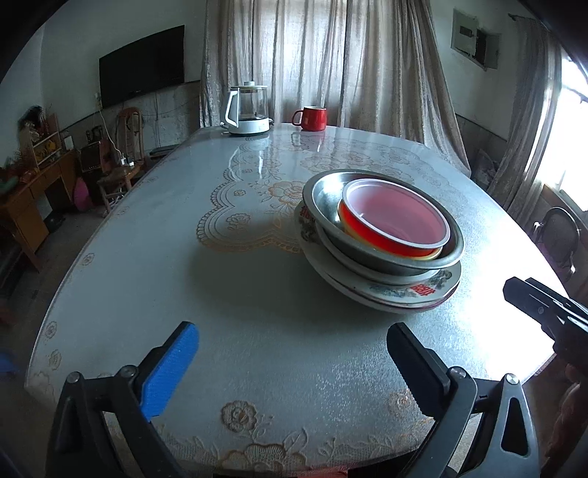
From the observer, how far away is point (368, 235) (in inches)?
7.10

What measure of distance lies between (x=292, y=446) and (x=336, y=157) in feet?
1.816

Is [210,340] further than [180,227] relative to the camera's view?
No

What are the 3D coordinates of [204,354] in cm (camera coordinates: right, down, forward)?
(-7.2, 8.0, 16.3)

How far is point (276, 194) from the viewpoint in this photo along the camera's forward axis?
1.149ft

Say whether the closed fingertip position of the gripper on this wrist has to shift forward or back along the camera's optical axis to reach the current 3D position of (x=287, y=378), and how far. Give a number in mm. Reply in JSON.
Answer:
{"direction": "forward", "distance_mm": 24}

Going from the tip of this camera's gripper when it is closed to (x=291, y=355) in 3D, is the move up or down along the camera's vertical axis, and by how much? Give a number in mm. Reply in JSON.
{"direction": "down", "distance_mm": 44}

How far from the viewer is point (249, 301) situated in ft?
0.671

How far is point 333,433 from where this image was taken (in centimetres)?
12.3

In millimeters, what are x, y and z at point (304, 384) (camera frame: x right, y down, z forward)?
(9, 97, 152)

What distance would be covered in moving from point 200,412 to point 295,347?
0.094 m

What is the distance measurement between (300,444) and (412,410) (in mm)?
93

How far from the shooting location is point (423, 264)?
0.153 m

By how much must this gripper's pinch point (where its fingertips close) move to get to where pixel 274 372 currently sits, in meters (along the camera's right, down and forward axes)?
(-0.014, 0.054, 0.027)

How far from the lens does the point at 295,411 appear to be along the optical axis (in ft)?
0.445

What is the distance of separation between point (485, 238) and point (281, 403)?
0.439 m

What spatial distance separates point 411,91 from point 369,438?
2084mm

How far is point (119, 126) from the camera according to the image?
57.17 inches

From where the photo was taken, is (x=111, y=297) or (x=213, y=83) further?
(x=213, y=83)

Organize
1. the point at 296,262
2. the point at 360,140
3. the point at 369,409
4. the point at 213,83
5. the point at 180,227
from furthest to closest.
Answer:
1. the point at 213,83
2. the point at 360,140
3. the point at 180,227
4. the point at 296,262
5. the point at 369,409

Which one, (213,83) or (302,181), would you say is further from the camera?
(213,83)

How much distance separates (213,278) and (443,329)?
0.244 meters

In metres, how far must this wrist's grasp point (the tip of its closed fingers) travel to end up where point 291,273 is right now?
0.103

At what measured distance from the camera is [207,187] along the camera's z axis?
36.4 cm

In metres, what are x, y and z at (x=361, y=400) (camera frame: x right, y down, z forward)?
(0.053, 0.110, 0.142)

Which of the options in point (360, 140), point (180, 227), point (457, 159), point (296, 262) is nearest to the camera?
point (296, 262)

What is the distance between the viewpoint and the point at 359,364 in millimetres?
165
